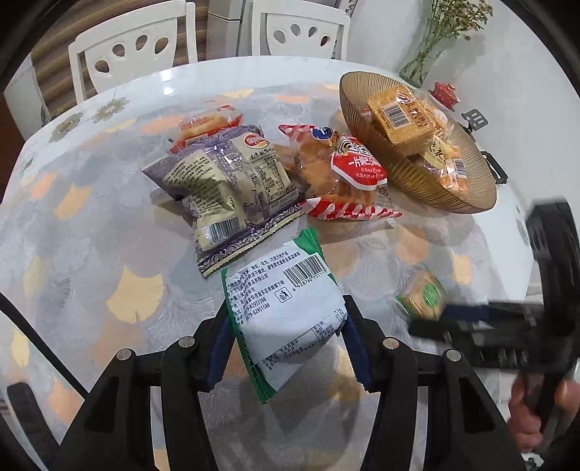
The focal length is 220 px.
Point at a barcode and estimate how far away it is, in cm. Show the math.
Position in the image: (311, 267)
Endpoints: (288, 279), (321, 262)
Size in the image = √((321 - 288)² + (279 - 262)²) = 37 px
Actual size ≈ 1.9 cm
Distance = focal length × actual size / size in the image = 220 × 1.9 / 37 = 11.3 cm
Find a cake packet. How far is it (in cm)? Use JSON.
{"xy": [285, 301], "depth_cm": 10.1}
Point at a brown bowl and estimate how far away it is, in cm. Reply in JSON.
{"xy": [357, 85], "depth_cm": 26.2}
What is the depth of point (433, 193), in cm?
17.6
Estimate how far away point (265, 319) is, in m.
0.10
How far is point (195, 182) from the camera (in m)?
0.14
